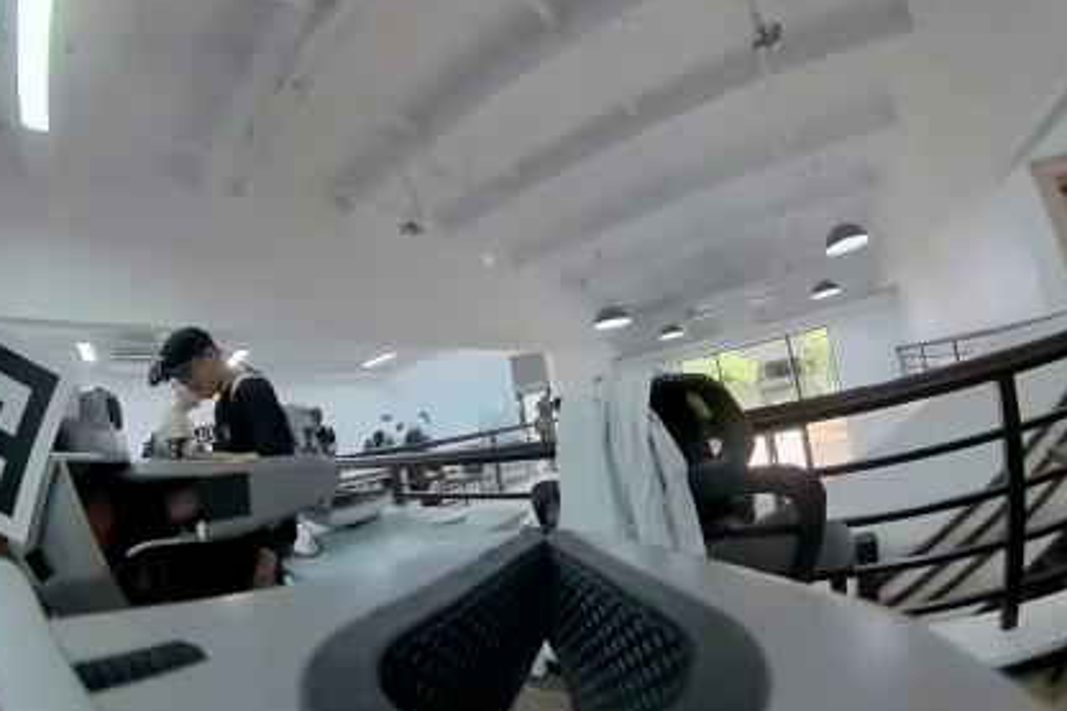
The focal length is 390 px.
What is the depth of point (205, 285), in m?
2.92
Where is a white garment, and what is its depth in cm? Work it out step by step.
Position in the image: (623, 453)
Opposite edges: (560, 478), (684, 461)
Span in the image = √((684 − 560)² + (478 − 461)²) = 125 px
True span ≈ 17.0 cm
Depth = focal length × true span / span in the image = 390 × 17.0 / 125 = 53.0 cm
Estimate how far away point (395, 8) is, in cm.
183.0
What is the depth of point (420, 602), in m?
0.07
